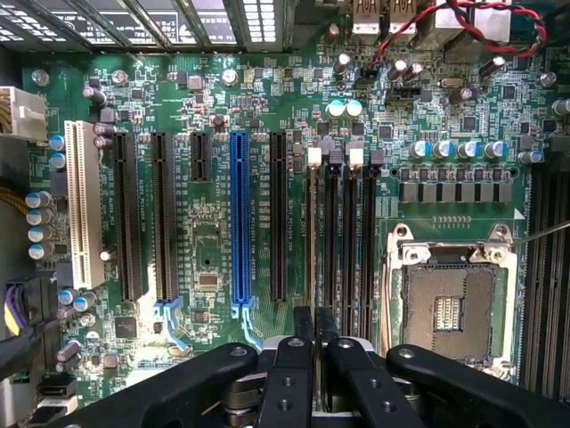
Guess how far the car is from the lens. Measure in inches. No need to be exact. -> I don't see the car anywhere in the frame.
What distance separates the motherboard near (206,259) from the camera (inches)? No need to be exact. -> 8 inches.
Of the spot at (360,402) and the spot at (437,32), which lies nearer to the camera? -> The spot at (360,402).
